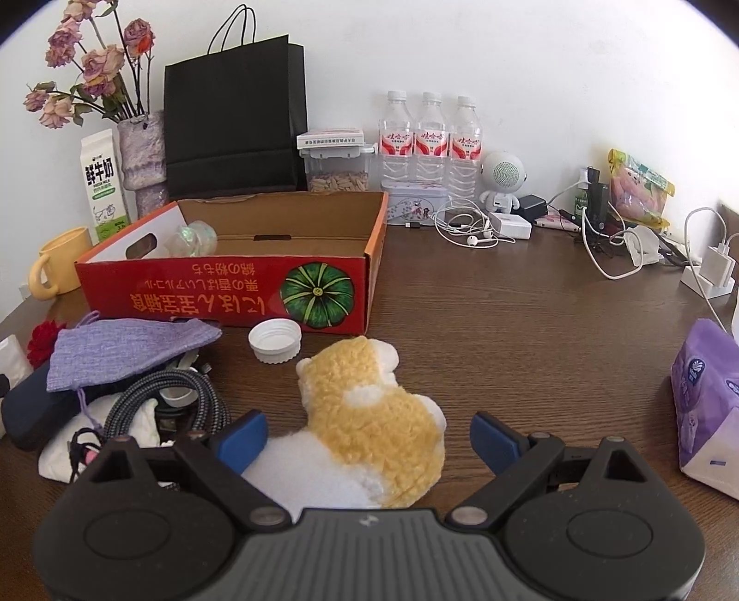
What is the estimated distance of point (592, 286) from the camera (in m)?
0.380

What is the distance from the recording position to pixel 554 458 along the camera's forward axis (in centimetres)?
7.4

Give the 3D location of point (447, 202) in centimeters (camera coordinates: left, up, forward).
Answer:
(-12.4, 21.1, 51.7)

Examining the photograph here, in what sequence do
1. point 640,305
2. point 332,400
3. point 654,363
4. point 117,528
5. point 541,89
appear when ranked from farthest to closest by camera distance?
point 541,89 → point 640,305 → point 654,363 → point 332,400 → point 117,528

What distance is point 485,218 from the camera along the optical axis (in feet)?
1.655

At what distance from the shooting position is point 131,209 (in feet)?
1.903

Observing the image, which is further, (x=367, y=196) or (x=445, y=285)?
(x=367, y=196)

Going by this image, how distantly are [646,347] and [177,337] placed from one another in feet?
1.478

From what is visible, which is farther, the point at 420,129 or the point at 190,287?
the point at 420,129

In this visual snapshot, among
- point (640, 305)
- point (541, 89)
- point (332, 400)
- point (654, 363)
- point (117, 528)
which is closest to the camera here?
point (117, 528)

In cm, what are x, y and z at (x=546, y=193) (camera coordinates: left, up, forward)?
(-36.0, 28.8, 59.7)

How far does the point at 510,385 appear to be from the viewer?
0.782ft

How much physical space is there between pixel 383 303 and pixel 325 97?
0.461 metres

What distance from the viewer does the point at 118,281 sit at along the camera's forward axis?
0.889 ft

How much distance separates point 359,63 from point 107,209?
1.796ft

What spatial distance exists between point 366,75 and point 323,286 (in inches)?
19.48

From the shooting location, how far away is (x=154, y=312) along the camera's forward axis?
291 millimetres

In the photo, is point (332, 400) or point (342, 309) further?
point (342, 309)

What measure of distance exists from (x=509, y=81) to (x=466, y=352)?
56.3cm

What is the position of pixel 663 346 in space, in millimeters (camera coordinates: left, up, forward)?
(-323, -14, 276)

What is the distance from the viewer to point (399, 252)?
436 millimetres

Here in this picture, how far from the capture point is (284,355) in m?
0.253

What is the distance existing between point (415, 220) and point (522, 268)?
0.196 metres
